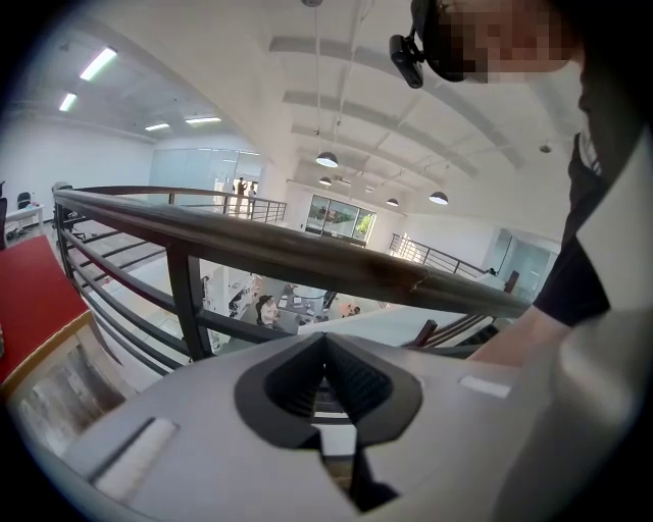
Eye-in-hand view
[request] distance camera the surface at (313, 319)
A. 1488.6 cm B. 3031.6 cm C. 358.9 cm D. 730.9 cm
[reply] C. 358.9 cm
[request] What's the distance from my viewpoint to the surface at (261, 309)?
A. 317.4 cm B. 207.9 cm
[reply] A. 317.4 cm
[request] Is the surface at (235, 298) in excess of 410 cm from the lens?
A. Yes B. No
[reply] B. No
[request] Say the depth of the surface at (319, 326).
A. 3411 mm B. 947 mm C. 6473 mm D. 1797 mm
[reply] D. 1797 mm
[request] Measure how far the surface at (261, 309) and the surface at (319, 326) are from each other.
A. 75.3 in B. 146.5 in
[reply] A. 75.3 in
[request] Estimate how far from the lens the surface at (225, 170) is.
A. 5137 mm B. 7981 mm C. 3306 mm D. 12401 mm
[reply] C. 3306 mm
